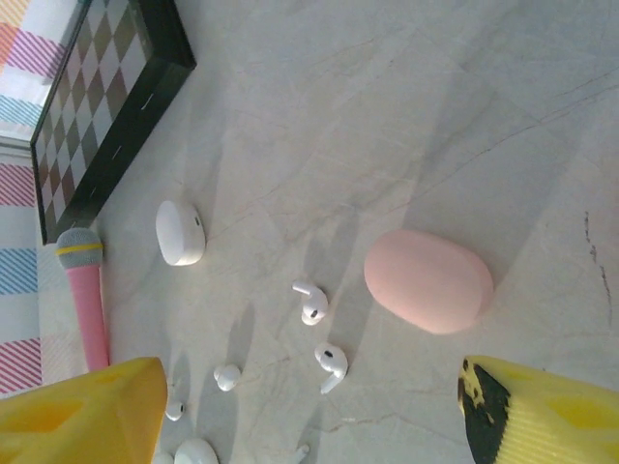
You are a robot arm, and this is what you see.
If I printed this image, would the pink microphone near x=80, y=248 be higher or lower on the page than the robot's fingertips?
The pink microphone near x=80, y=248 is higher in the image.

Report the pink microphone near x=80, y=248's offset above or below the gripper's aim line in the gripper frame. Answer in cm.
Go 14.1 cm down.

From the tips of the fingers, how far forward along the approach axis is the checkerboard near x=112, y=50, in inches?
13.8 in ahead.

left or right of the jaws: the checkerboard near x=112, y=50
The answer is left.

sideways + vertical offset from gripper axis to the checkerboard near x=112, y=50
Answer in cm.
Move 19.6 cm to the left and 7.0 cm up.

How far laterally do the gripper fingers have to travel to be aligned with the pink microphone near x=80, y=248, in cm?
26.8 cm to the left, approximately.

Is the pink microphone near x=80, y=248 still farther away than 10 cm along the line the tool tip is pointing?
Yes.

